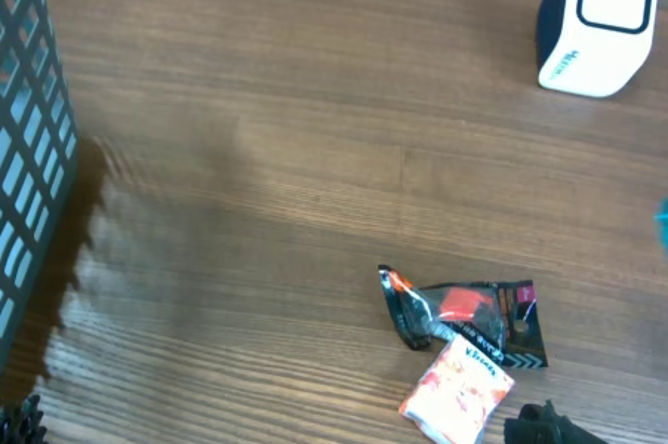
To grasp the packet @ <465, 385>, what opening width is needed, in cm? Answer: 5.4 centimeters or so.
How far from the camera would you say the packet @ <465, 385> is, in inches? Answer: 13.7 inches, roughly.
